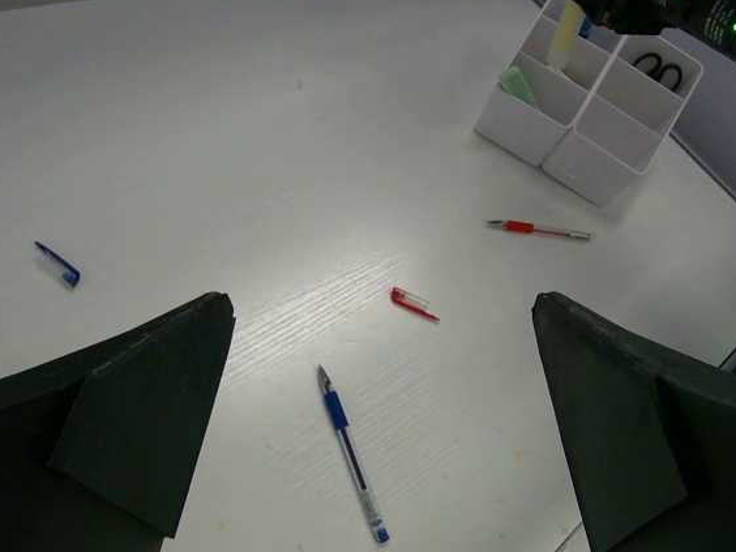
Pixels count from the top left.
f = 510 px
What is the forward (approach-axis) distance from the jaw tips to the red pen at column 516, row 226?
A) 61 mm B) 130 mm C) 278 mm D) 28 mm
C) 278 mm
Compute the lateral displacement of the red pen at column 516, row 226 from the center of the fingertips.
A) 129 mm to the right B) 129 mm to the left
A) 129 mm to the right
